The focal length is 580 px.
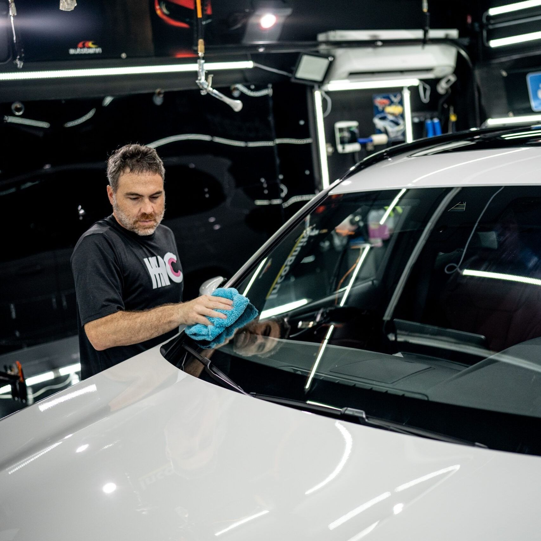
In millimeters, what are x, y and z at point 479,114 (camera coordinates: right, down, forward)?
(1953, -1453, 5402)

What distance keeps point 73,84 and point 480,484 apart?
10.9 feet

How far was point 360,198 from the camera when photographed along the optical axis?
202 cm

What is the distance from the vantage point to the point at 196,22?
3.68 metres

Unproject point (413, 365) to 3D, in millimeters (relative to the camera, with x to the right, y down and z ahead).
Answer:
(403, 269, 1639)

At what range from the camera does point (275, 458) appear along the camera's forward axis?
1.26 metres

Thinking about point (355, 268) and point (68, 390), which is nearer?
point (68, 390)

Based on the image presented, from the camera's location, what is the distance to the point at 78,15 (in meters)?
3.38

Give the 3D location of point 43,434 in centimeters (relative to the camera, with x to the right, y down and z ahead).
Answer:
(-60, 43, 152)

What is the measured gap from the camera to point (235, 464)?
1.26 m

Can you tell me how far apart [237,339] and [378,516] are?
87 centimetres

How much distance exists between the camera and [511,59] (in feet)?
16.9

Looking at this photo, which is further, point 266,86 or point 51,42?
point 266,86

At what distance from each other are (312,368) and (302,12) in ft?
12.7

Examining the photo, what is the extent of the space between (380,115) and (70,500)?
4717 millimetres

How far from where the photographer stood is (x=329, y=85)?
479cm

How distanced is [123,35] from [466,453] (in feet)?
10.8

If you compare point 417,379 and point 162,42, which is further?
point 162,42

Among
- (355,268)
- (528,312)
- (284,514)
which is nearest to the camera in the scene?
(284,514)

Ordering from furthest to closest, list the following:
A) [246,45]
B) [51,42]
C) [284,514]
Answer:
1. [246,45]
2. [51,42]
3. [284,514]

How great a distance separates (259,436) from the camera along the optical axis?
4.40 feet

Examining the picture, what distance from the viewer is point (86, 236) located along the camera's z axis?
2.05 m

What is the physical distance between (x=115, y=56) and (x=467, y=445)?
3.21m
